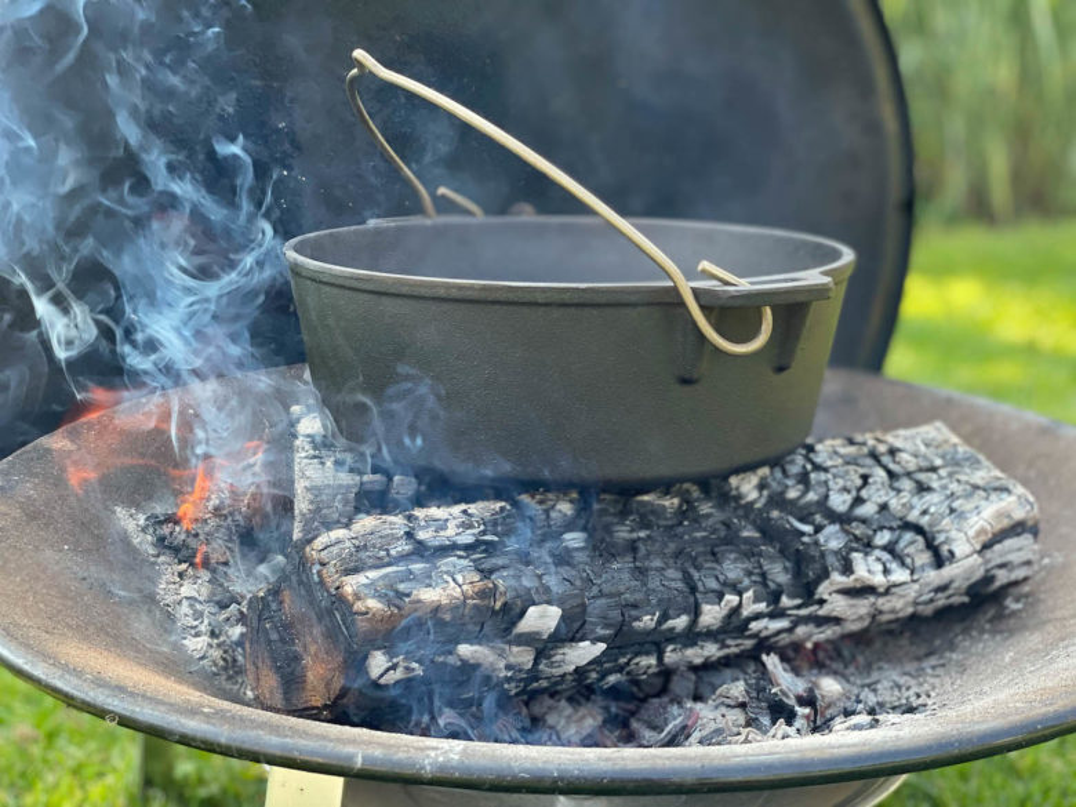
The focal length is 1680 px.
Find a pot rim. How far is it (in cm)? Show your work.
Pixel: (578, 290)
Endpoints: (289, 265), (847, 273)
Apparent span = sqrt((847 - 289)^2 + (273 - 265)^2) = 558 px
Actual span ≈ 28.8 cm
Distance from the camera = focal length * actual span / apparent span = 1680 * 28.8 / 558 = 86.7 cm
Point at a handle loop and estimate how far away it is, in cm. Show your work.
Pixel: (566, 185)
Endpoints: (351, 73), (769, 334)
Apparent span = sqrt((769 - 351)^2 + (334 - 73)^2) = 493 px
Actual span ≈ 25.1 cm
Distance from the camera = focal length * actual span / apparent span = 1680 * 25.1 / 493 = 85.5 cm
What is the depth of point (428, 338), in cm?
88.3
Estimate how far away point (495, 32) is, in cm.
119.6
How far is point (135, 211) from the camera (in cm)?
108.9
